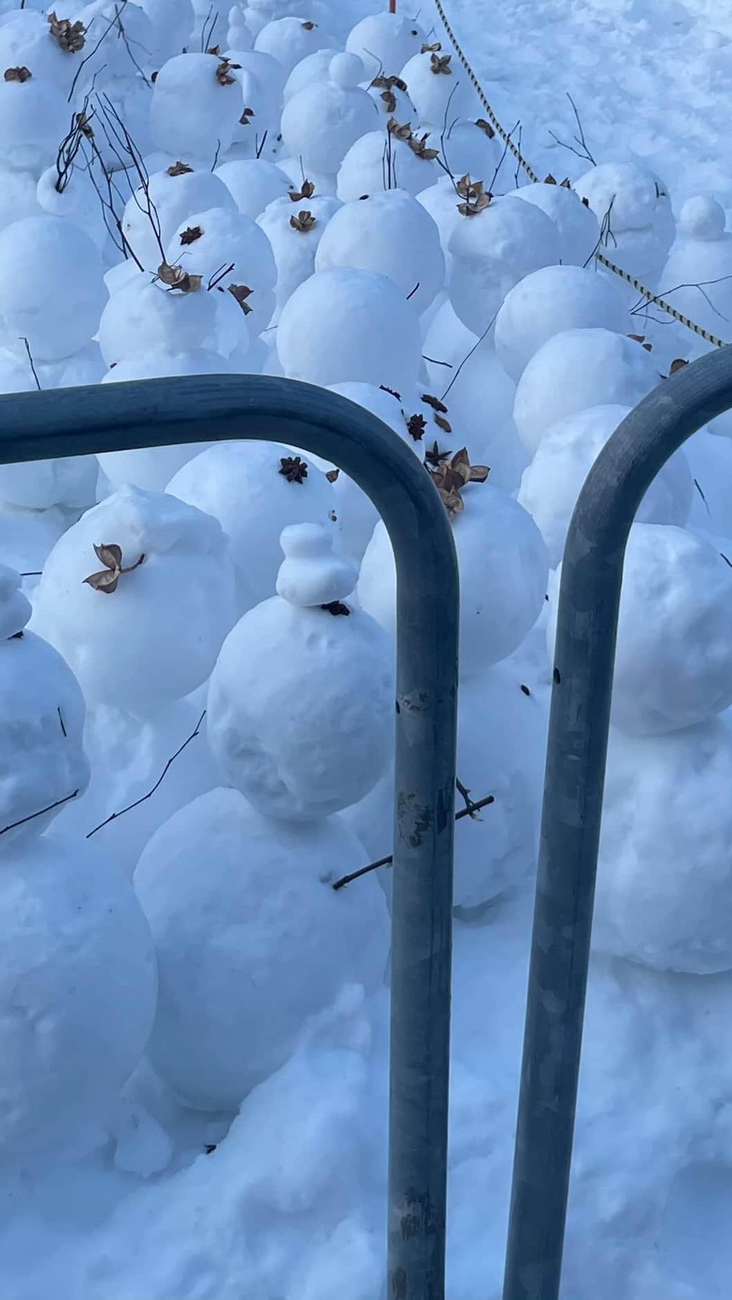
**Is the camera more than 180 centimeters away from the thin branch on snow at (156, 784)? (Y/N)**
Y

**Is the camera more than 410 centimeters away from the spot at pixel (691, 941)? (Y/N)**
N

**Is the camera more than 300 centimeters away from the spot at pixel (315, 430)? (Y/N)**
N

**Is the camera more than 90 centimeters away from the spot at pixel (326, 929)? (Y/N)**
Y

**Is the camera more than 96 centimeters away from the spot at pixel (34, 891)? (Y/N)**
Y

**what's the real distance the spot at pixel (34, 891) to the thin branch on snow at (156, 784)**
37 centimeters

